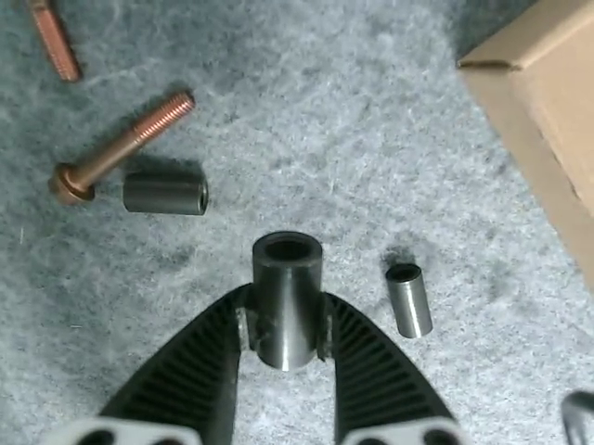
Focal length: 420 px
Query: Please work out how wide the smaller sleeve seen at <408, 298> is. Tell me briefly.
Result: My estimate is 1.7 centimeters.
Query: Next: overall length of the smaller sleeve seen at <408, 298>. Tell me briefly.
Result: 3.7 centimeters or so.
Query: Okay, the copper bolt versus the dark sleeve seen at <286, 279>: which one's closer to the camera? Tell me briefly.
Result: The nearer one is the dark sleeve.
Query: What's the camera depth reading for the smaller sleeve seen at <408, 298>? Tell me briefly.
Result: Estimated at 20.1 centimeters.
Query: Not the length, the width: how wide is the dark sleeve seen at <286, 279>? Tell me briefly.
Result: My estimate is 2.1 centimeters.
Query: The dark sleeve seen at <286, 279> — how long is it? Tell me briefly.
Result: Roughly 3.9 centimeters.
